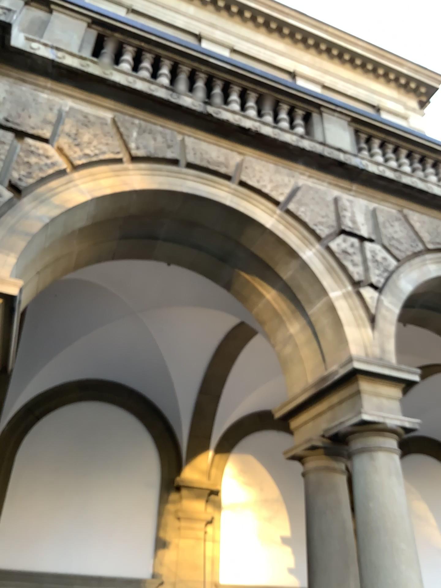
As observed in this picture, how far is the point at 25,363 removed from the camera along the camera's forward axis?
419cm

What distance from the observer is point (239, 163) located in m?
4.48

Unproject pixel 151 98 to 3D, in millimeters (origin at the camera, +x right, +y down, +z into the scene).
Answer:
(-600, -1670, 4363)

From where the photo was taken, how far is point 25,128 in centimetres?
373

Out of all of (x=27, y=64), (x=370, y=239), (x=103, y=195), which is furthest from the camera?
(x=370, y=239)

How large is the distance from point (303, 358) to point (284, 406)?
0.49 meters

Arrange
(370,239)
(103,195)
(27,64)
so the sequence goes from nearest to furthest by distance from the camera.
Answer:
(103,195) → (27,64) → (370,239)

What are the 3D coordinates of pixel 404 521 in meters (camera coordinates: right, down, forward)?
(1.18, 1.49, 3.15)

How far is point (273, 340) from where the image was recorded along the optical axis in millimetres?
4961

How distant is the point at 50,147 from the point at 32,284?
3.49ft

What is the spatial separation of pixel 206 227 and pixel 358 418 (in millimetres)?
2092

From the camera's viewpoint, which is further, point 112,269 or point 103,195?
point 112,269

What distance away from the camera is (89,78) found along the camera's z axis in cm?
420

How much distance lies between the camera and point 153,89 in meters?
4.36

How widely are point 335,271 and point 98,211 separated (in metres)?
2.04

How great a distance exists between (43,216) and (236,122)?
207 cm

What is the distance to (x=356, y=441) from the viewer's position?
3588mm

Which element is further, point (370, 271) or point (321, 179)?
point (321, 179)

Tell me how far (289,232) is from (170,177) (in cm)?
113

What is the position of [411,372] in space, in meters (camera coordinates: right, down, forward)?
(1.49, 0.65, 3.85)

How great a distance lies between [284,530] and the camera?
400cm

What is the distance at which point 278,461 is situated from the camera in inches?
177

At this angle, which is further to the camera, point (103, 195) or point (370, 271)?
point (370, 271)
